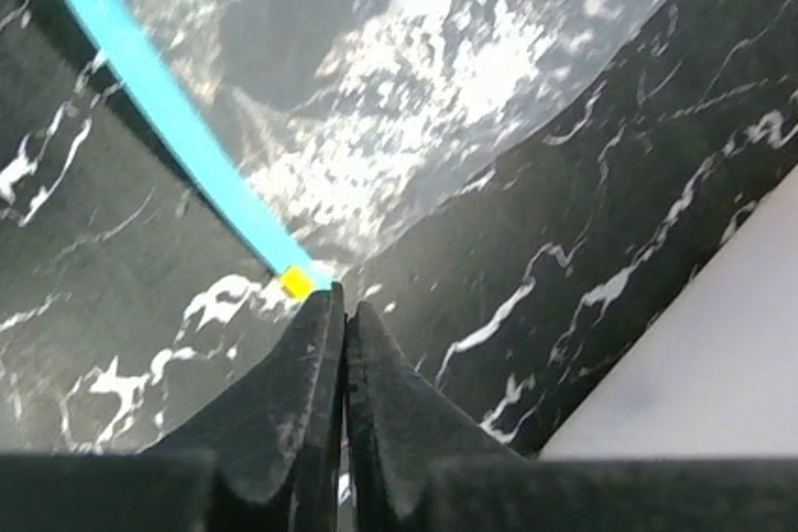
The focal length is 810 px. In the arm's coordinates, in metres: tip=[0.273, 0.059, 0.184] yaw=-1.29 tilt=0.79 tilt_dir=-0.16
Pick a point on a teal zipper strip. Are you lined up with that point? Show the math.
Teal zipper strip: at (195, 137)
Where the gripper would land if lowered straight down: (172, 180)
Gap right in the image ≈ 0.005 m
Gap up in the image ≈ 0.017 m
Image right, in the arm's axes = (cos(yaw), sin(yaw)) = (cos(-1.29), sin(-1.29)) = (0.277, -0.961)
Image up, in the arm's axes = (-sin(yaw), cos(yaw)) = (0.961, 0.277)
Move = gap right × image right + gap up × image up = 0.005 × (0.277, -0.961) + 0.017 × (0.961, 0.277) = (0.018, 0.000) m
Goal = tip + move = (0.273, 0.059) + (0.018, 0.000) = (0.291, 0.059) m
Distance to move = √(0.018² + 0.000²) = 0.018 m
Lined up (within 0.02 m)? 0.018 < 0.02, so yes
